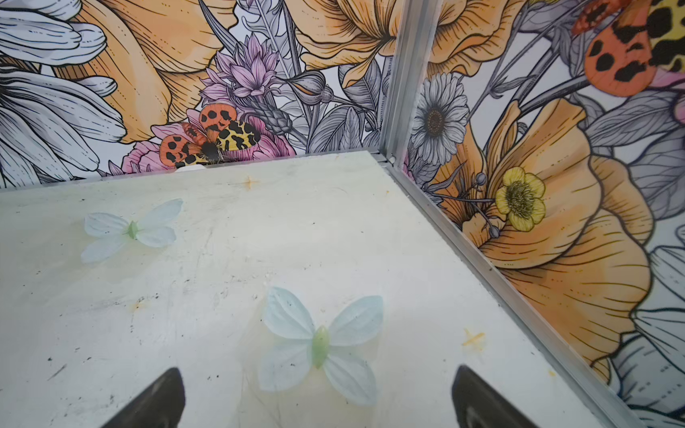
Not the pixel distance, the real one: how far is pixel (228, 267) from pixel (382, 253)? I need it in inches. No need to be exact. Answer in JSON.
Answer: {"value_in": 6}
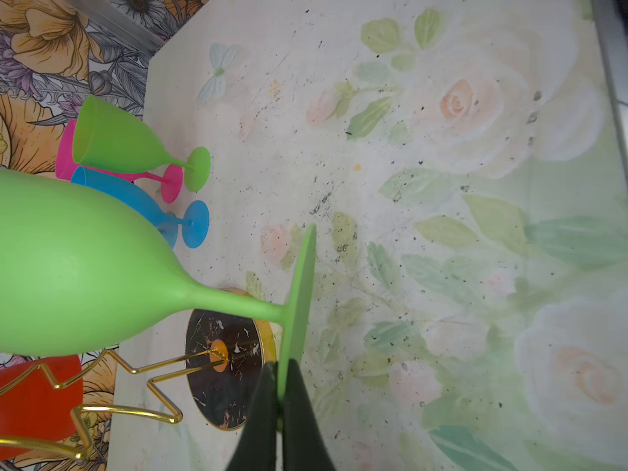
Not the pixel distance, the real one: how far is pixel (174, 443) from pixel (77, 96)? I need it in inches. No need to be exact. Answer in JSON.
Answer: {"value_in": 26}
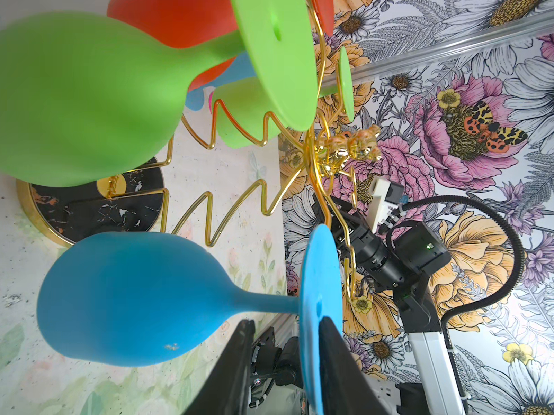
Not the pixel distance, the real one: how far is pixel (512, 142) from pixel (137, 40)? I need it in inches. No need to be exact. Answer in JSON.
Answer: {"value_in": 36}
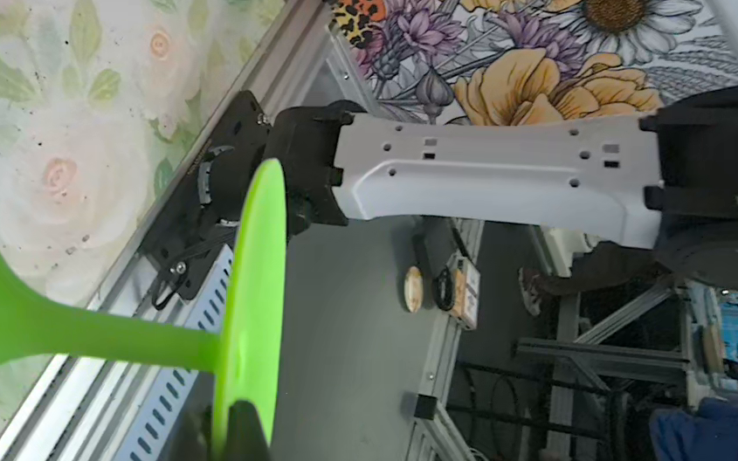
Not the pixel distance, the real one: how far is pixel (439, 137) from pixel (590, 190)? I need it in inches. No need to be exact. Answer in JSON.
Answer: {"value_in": 4}
